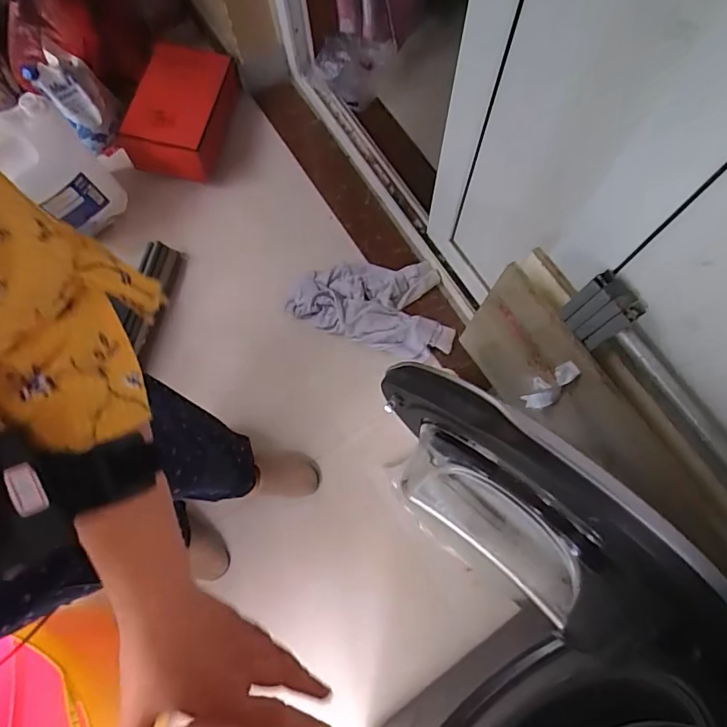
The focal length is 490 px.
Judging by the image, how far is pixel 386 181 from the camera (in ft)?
4.466

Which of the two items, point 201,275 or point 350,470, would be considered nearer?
point 350,470

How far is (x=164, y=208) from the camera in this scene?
147.3cm

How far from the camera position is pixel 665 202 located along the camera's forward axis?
0.520 metres

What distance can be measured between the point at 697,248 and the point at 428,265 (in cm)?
80.2

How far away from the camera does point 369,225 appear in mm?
1461

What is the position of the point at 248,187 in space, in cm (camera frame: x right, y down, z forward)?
(-32.8, -50.1, 139.7)

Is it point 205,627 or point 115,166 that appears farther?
point 115,166

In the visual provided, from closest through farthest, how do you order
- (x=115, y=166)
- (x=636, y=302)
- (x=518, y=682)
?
(x=636, y=302), (x=518, y=682), (x=115, y=166)

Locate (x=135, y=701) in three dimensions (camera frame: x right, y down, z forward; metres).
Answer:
(-0.142, 0.210, 0.305)

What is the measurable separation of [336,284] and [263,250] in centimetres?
40.8

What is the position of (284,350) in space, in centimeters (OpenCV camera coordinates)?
(-21.5, -3.4, 132.8)

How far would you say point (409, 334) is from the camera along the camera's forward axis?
1.200m

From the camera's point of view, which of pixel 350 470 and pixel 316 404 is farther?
pixel 316 404

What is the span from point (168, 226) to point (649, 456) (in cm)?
142.3

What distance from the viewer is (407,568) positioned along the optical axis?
1097 millimetres

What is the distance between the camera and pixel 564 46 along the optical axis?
27.77 inches

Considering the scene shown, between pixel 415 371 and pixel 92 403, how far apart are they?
1.252 ft

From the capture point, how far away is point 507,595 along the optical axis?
105.1cm

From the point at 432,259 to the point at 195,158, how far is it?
0.694 metres

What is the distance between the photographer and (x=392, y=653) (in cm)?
110.9

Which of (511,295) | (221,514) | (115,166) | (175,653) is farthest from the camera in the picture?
(115,166)

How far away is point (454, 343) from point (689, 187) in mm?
721
